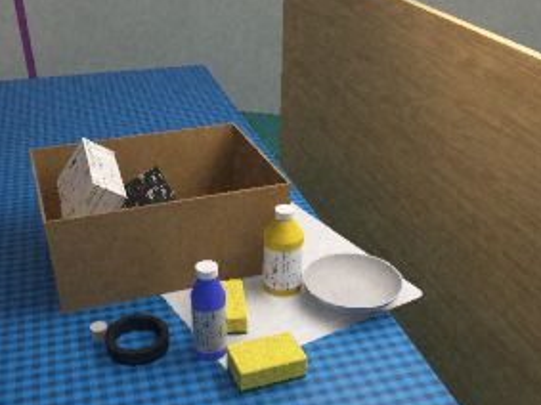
How far back from the lens is the bowl at (352, 281)?
About 112.7 centimeters
How far back from the lens is the bottle at (283, 255)?
About 105.0 centimeters
How far back from the lens is the sponge at (264, 362)?
About 88.1 centimeters
How far back from the lens is point (238, 327)?
About 98.7 centimeters
How far back from the lens is point (528, 119)?
About 114.0 centimeters
